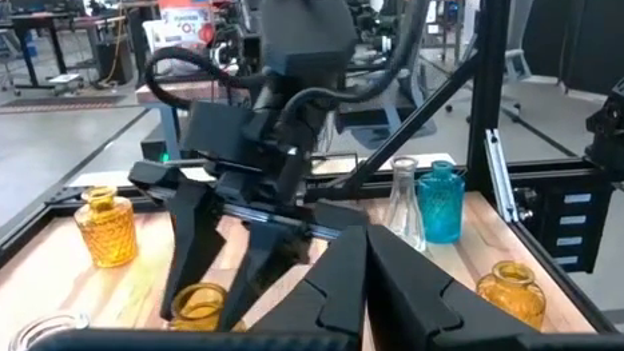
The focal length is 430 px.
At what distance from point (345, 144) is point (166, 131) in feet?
2.809

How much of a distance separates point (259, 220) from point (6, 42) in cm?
668.9

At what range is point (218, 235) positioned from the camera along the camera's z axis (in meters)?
0.327

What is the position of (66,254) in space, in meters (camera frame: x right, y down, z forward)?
(-0.356, 0.114, 0.639)

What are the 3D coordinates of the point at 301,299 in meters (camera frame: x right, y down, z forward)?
(-0.002, 0.019, 0.067)

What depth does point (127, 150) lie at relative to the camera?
361.9cm

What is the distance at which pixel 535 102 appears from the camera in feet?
13.604

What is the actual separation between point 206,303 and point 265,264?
1.86 inches

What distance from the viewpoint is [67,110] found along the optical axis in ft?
16.162

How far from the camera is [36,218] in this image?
716mm

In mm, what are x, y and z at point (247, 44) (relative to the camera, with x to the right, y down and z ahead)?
(-50, -102, 337)

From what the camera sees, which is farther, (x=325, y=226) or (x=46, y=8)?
(x=46, y=8)

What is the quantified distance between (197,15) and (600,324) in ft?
5.675

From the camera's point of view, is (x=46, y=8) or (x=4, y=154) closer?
(x=4, y=154)

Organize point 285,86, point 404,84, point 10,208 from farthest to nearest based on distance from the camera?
point 10,208, point 404,84, point 285,86

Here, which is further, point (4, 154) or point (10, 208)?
point (4, 154)

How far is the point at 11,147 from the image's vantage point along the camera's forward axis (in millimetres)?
3889

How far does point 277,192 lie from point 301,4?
4.95 inches

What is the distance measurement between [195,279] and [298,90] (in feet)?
0.491

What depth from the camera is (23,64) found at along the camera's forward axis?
591.1 centimetres

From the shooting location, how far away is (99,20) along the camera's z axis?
5254 millimetres

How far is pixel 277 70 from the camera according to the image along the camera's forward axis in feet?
0.933

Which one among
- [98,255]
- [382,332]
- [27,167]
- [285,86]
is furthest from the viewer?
[27,167]
